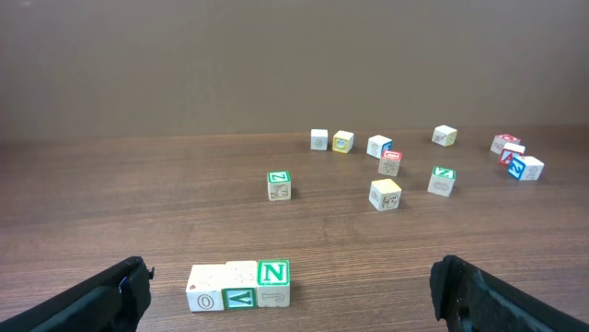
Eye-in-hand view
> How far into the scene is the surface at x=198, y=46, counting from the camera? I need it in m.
0.533
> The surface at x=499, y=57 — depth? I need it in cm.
59.0
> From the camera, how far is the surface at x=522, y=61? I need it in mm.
597
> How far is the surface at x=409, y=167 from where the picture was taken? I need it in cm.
50.2
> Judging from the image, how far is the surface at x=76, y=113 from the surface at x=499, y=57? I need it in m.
0.838
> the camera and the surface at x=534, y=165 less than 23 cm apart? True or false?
false
